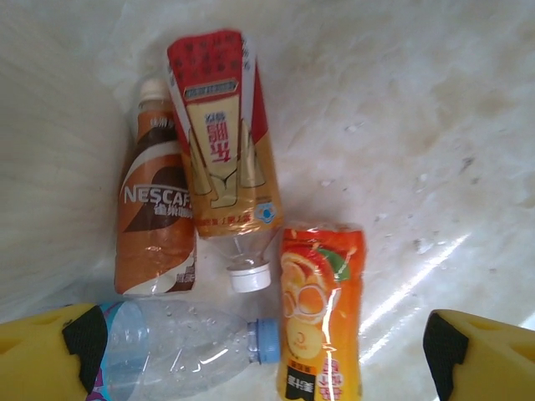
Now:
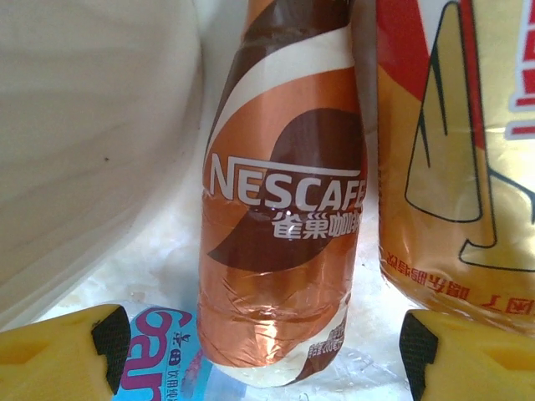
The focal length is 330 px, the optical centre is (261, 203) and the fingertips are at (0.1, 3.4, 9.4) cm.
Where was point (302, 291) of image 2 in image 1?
[169, 239]
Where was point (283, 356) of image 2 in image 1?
[163, 273]
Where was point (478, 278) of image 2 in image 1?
[218, 212]
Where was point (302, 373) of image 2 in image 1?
[174, 287]
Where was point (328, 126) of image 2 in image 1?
[172, 172]
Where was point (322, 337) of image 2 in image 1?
[182, 269]
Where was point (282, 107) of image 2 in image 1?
[153, 166]
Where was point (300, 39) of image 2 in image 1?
[158, 143]
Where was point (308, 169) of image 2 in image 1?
[167, 187]
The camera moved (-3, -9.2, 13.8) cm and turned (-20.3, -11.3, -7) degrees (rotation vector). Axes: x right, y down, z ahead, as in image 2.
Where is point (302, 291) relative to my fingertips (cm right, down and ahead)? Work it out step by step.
Match in image 1: (169, 239)
Lens distortion: small
With the camera's turn undone = (169, 239) rotated by (20.3, 11.3, 7) degrees = (239, 113)
Parallax in y = 113 - 291 = -178 px
Pixels from centre = 113 - 203 = -90 px
Depth = (focal length × move down - pixels from centre × move ahead) / parallax = (330 × (-9.2) - (-90) × 13.8) / (-178) = (-3036 - (-1242)) / (-178) = -1794 / (-178) = 10.1 cm
Right of the camera = (x - centre x) × depth / focal length = (302 - 261) × 10.1 / 330 = 1.3 cm
Down from the camera = (y - centre y) × depth / focal length = (291 - 203) × 10.1 / 330 = 2.7 cm
From the fingertips = (right, down, depth) - fingertips = (1.3, 2.7, 10.1) - (0.1, 3.4, 9.4) = (1.2, -0.7, 0.7) cm
Between the fingers? maybe
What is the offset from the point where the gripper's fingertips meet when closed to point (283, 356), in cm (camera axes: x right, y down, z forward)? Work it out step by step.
Match in image 1: (163, 273)
Lens distortion: small
With the camera's turn undone = (163, 273) rotated by (20.3, 11.3, 7) degrees = (231, 146)
Parallax in y = 146 - 356 = -210 px
Pixels from centre = 146 - 203 = -57 px
Depth = (focal length × move down - pixels from centre × move ahead) / parallax = (330 × (-9.2) - (-57) × 13.8) / (-210) = (-3036 - (-786.6)) / (-210) = -2249.4 / (-210) = 10.7 cm
Right of the camera = (x - centre x) × depth / focal length = (283 - 261) × 10.7 / 330 = 0.7 cm
Down from the camera = (y - centre y) × depth / focal length = (356 - 203) × 10.7 / 330 = 5.0 cm
From the fingertips = (right, down, depth) - fingertips = (0.7, 5.0, 10.7) - (0.1, 3.4, 9.4) = (0.6, 1.6, 1.3) cm
Between the fingers? no
